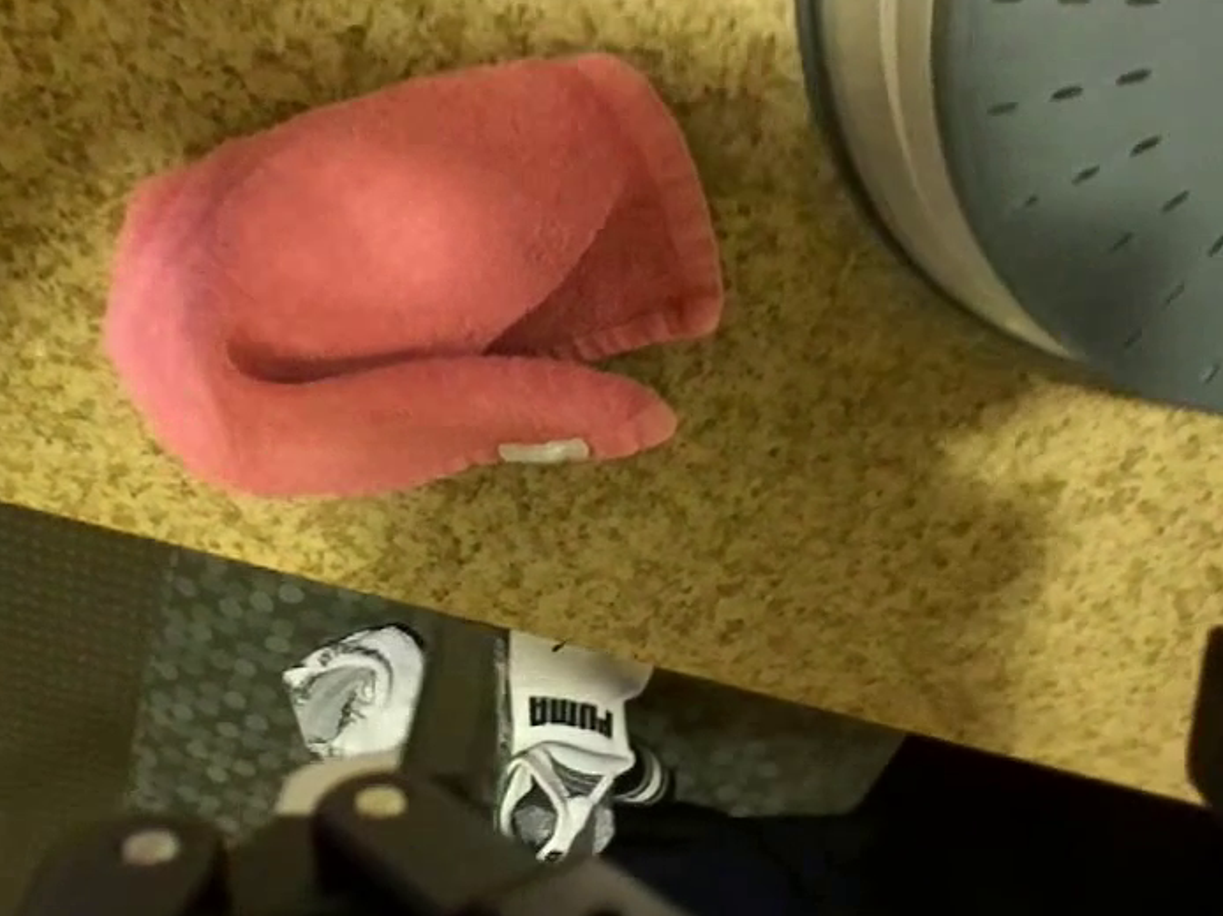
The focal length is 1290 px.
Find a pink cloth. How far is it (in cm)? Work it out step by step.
Location: (437, 242)
Endpoints: (104, 327), (713, 237)
Size in the image = sqrt((713 - 104)^2 + (327 - 237)^2) = 616 px
Actual size ≈ 17.9 cm
Depth = focal length * actual size / size in the image = 1290 * 17.9 / 616 = 37.5 cm
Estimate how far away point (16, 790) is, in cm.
186.3
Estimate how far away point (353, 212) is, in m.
0.353
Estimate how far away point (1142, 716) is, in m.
0.511
